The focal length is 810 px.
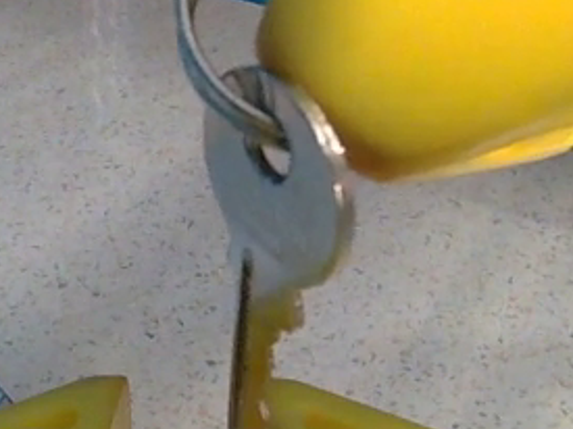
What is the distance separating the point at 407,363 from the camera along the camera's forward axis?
366mm

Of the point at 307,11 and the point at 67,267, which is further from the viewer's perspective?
the point at 67,267

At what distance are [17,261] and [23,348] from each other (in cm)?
6.0

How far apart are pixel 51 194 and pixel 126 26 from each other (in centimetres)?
25.6

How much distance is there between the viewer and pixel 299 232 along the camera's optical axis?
6.5 centimetres

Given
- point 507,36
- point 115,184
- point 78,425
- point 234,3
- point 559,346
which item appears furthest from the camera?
point 234,3

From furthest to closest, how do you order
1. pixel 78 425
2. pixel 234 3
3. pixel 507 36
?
pixel 234 3, pixel 78 425, pixel 507 36

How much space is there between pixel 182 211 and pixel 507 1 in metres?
0.40

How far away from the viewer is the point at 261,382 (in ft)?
0.30

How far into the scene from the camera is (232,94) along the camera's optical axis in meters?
0.06

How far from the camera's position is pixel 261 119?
0.06 metres

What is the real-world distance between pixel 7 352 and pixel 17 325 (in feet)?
0.05

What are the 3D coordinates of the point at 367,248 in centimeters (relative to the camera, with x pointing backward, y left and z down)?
(-43.1, -4.0, 1.7)

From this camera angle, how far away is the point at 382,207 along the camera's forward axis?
46.6 cm

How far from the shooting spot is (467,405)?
1.154ft

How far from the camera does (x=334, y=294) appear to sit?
39.8 centimetres

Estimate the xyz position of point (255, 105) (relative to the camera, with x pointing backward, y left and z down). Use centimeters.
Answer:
(-6.0, 0.2, -0.8)

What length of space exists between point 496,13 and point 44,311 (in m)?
0.34

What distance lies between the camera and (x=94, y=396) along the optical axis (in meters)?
0.08

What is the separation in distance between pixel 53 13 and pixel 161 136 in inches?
9.06

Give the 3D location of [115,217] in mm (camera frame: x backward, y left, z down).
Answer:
(-429, 91, 2)

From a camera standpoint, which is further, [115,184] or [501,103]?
[115,184]
